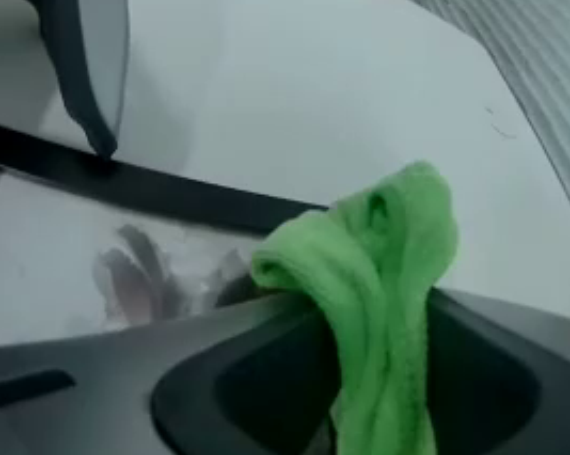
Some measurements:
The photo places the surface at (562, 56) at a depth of twenty-nine centimetres.
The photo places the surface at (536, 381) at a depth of five centimetres.
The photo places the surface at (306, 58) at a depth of twenty centimetres.
